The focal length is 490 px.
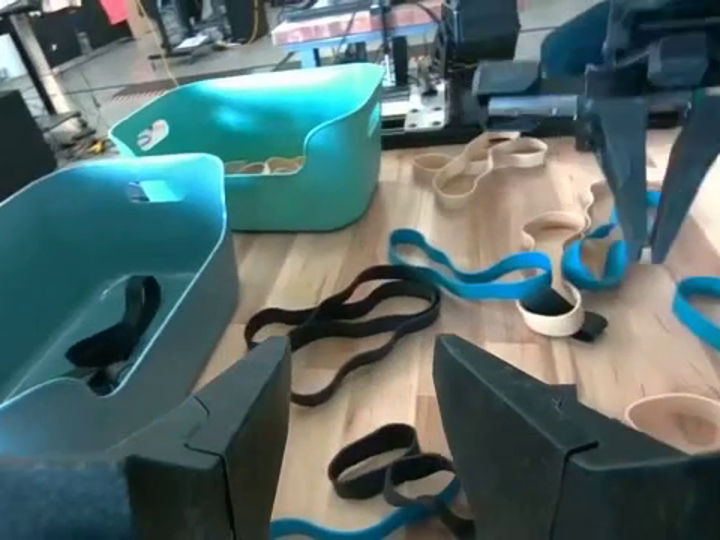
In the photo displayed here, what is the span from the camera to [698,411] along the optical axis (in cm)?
28.6

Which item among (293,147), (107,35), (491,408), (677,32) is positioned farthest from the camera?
(107,35)

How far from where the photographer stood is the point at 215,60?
16.505 feet

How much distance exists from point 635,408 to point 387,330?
161mm

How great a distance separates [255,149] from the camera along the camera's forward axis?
63.3cm

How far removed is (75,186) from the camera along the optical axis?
1.363 ft

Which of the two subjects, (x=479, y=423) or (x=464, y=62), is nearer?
(x=479, y=423)

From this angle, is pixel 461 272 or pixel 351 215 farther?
pixel 351 215

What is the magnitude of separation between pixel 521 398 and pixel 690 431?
262 millimetres

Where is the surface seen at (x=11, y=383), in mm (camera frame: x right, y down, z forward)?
(-275, 89, 359)

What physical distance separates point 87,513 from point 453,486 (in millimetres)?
254

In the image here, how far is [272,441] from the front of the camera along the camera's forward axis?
3.23 inches

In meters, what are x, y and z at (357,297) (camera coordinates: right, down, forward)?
(-0.003, 0.022, 0.394)

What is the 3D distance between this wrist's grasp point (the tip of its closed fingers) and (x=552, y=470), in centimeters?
5.2

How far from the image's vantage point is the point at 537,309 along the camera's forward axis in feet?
1.141

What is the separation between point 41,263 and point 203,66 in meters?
5.187

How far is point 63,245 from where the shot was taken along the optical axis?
0.421 metres

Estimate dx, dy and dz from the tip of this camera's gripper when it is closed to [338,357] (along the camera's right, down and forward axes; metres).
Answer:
(-0.018, 0.044, 0.244)

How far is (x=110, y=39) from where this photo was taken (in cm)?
548.7

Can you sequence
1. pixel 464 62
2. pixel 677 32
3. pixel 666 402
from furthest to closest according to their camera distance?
1. pixel 464 62
2. pixel 666 402
3. pixel 677 32

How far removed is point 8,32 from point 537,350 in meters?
4.703

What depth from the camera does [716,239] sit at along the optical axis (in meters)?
0.406

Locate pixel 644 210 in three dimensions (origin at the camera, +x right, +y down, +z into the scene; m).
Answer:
(0.134, -0.028, 0.240)

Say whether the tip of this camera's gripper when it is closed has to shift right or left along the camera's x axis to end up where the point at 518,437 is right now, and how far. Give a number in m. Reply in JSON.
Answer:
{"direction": "right", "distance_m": 0.021}

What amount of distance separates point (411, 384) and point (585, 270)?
15.3 cm

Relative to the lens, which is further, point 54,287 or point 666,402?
point 54,287

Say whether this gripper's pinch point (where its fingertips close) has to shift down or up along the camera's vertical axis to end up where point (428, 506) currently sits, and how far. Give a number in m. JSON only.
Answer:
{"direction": "down", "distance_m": 0.099}
